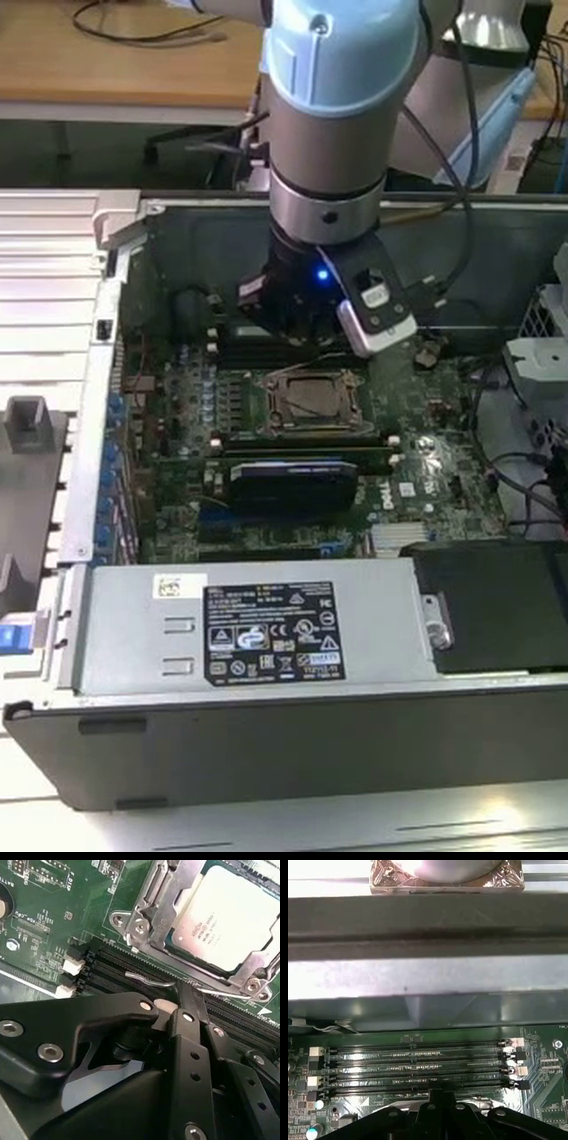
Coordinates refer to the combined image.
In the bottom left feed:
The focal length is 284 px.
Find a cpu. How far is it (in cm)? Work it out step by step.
Pixel: (231, 913)
Edge pixels: (205, 960), (248, 880)
Size in the image = √((248 - 205)² + (960 - 880)²) = 91 px
Physical size ≈ 4.4 cm
Depth = focal length × physical size / size in the image = 284 × 4.4 / 91 = 13.7 cm
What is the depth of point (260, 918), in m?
0.135
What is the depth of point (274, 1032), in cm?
18.8
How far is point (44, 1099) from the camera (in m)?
0.070
